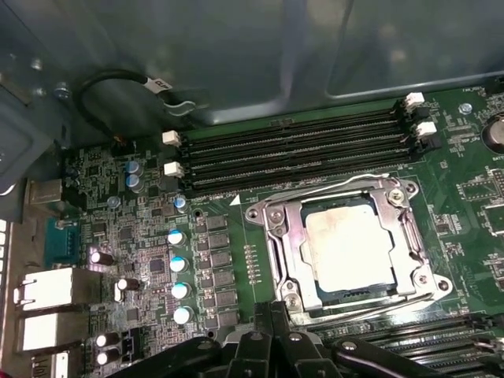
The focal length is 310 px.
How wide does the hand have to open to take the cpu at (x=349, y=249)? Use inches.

1.8in

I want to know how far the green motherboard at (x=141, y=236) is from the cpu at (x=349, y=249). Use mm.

118mm

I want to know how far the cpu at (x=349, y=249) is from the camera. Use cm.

16.7cm

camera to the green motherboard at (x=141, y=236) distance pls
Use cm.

18.2cm

